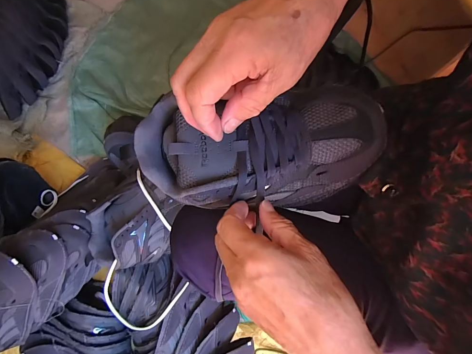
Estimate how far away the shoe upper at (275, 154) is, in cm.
27.9
